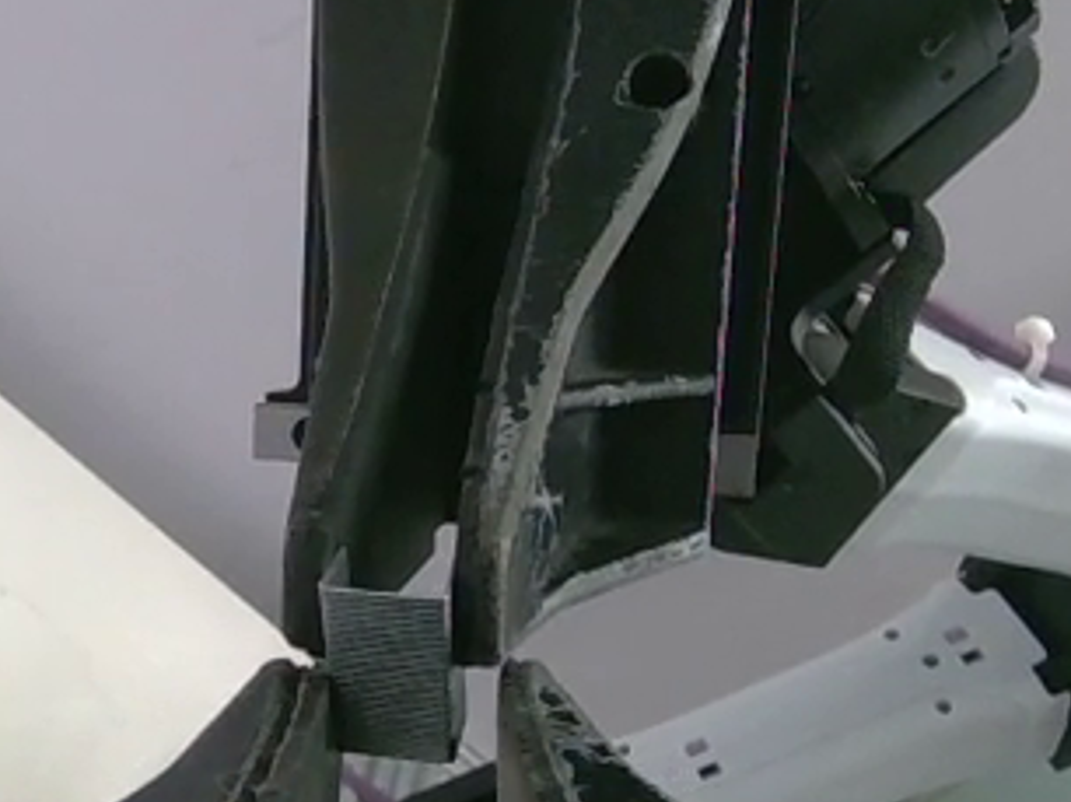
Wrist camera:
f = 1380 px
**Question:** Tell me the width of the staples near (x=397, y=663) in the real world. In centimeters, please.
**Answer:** 1.3 cm or so.

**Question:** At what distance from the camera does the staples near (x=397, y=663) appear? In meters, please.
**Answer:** I'd say 0.131 m.

